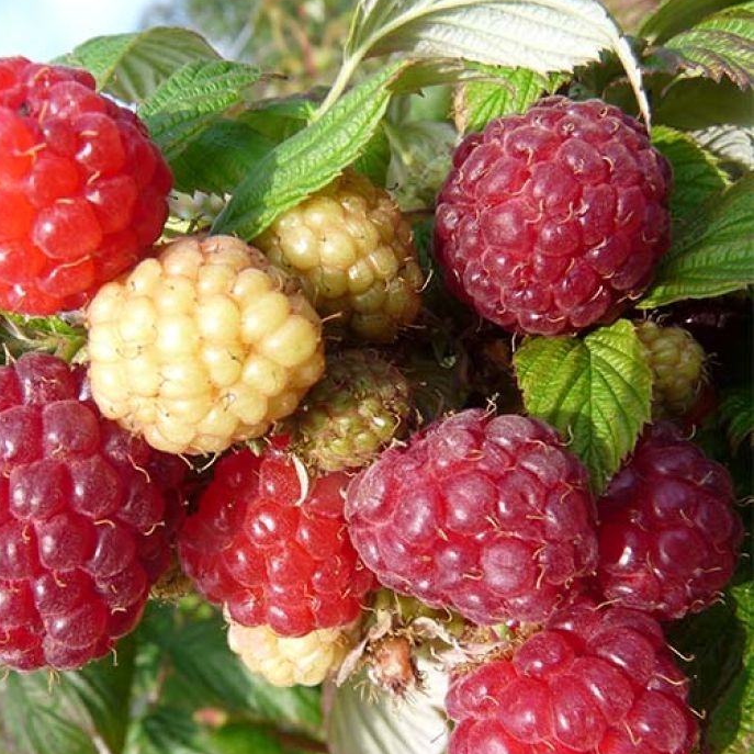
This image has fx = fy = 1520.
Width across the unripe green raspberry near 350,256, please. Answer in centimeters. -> Maybe 1.2 cm.
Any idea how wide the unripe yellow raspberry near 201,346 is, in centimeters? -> Just about 1.6 cm.
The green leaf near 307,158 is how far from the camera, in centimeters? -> Around 11.5 cm.
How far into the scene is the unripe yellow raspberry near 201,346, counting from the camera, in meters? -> Its depth is about 0.106 m.
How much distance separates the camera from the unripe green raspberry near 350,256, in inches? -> Roughly 4.6 in from the viewpoint.
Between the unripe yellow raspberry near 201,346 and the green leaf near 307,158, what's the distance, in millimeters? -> About 19 mm apart.
